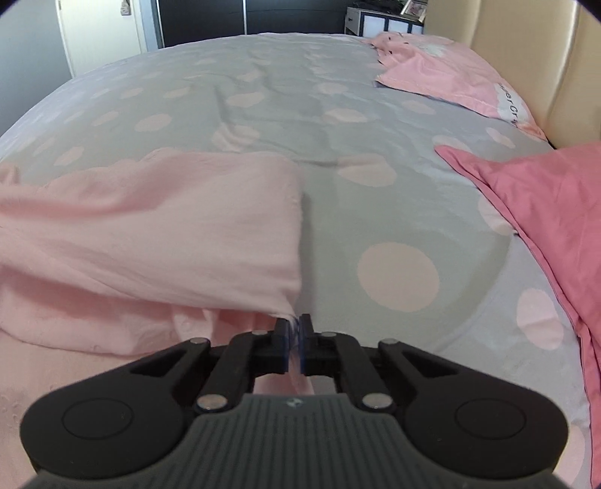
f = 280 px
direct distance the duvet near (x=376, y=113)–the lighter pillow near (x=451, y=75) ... 0.313 m.
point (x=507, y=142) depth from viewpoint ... 0.404 m.
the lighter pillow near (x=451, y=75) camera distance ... 0.497 m.
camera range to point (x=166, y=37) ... 1.507 m.
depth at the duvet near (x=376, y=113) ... 0.414 m.
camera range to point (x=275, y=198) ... 0.179 m.
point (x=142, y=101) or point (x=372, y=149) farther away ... Point (x=142, y=101).
